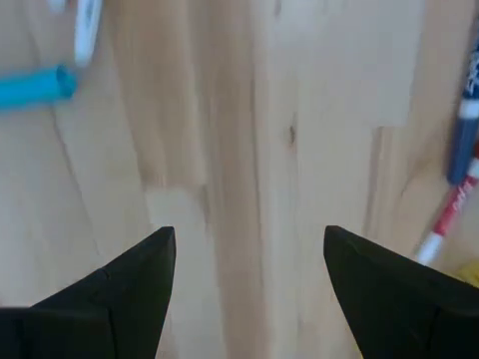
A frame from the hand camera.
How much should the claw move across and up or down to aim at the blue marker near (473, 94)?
0.141 meters right, 0.037 meters up

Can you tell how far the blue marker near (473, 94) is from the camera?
roughly 0.190 meters

